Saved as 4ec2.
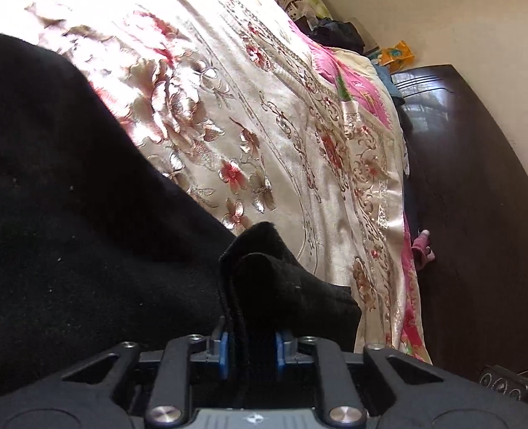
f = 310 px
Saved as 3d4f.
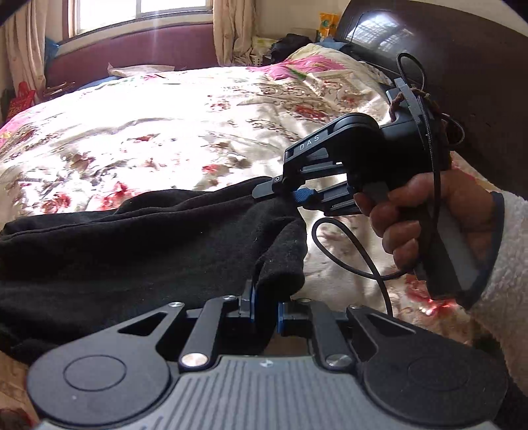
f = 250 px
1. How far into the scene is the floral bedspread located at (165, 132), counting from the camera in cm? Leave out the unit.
49.4
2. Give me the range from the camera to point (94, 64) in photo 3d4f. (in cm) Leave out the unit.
134.1
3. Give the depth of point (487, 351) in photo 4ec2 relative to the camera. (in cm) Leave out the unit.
67.3
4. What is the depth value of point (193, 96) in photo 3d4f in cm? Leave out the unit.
68.4
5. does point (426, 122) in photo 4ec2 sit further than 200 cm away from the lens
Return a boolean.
false
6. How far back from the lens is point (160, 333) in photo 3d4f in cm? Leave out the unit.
6.8
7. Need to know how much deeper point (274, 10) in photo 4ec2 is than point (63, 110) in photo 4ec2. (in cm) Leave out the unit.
69.1
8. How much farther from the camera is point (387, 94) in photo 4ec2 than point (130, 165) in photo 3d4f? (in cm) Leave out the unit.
64.1
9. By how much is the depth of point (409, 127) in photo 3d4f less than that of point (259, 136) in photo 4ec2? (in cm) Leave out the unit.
21.8
